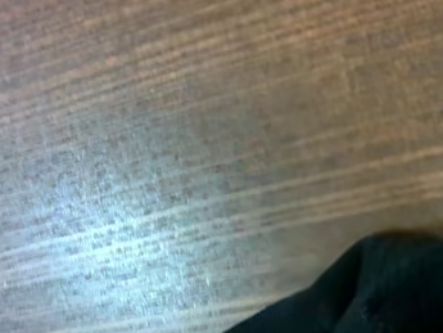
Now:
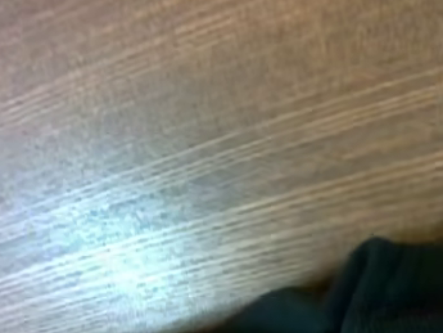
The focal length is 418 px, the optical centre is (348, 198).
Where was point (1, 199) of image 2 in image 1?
out of view
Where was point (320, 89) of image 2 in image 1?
[335, 148]
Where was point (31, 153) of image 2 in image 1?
out of view
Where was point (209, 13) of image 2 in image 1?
[186, 28]
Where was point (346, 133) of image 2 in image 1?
[368, 215]
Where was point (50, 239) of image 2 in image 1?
out of view
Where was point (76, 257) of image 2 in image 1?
out of view
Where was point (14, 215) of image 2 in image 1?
out of view
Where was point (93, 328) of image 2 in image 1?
out of view
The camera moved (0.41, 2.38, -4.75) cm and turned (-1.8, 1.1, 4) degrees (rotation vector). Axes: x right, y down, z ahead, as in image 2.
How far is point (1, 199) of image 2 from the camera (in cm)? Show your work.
In image 1: out of view, so can't triangulate
Estimated depth ≈ 17.1 cm
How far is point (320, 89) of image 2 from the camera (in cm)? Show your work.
In image 1: (335, 148)
Lens distortion: small
Without the rotation = (335, 148) rotated by (1.8, -1.1, -4) degrees = (323, 136)
Shift in y = 136 − 89 = 47 px
Pixels from centre = 136 − 198 = -62 px
Depth = (focal length × move down − pixels from centre × move ahead) / shift = (418 × 2.38 − (-62) × (-4.75)) / 47 = (994.84 − 294.5) / 47 = 700.34 / 47 = 14.9 cm
